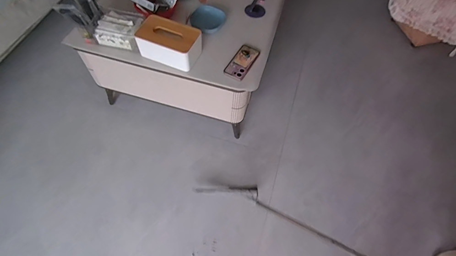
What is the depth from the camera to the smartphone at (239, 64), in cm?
103.3
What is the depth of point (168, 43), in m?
0.948
